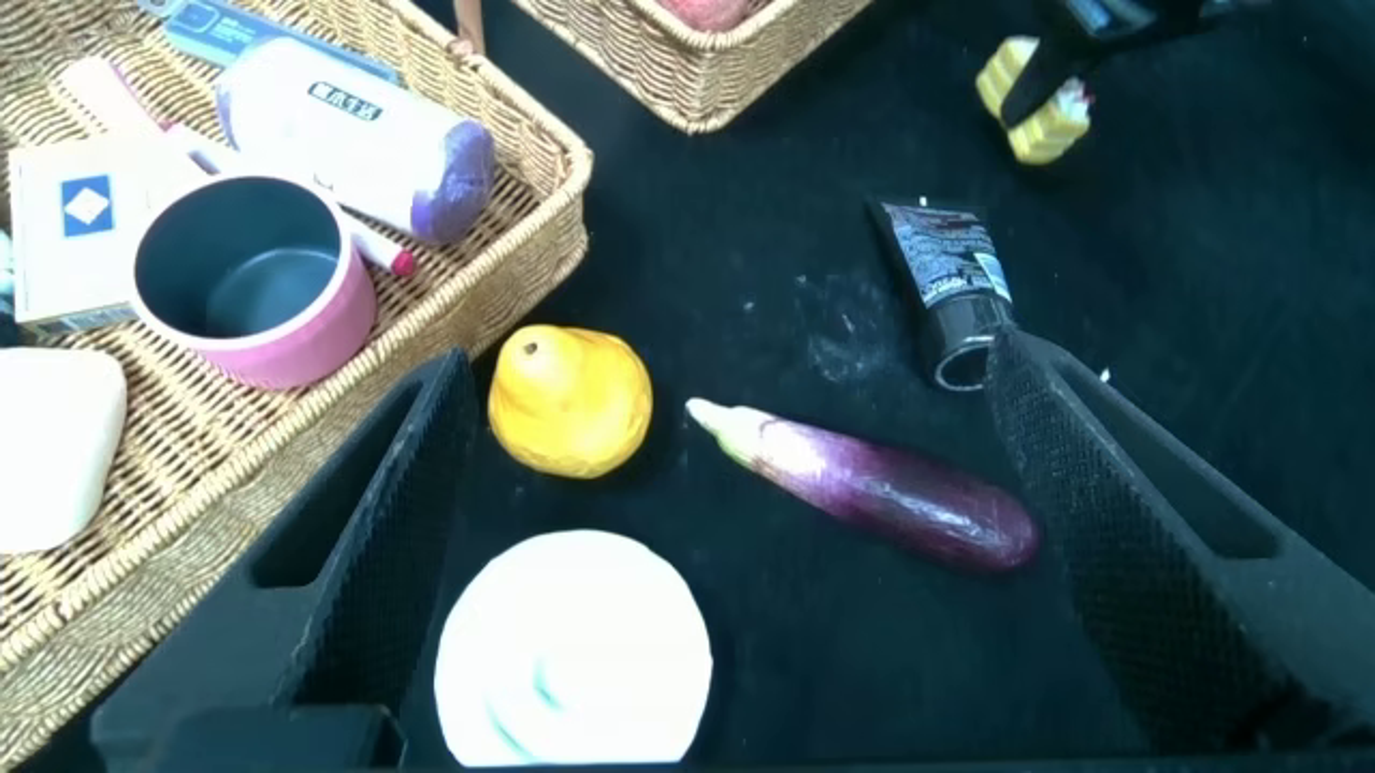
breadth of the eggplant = 0.038 meters
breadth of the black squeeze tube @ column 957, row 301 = 0.051 meters
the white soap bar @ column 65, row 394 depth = 0.289 meters
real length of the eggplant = 0.173 meters
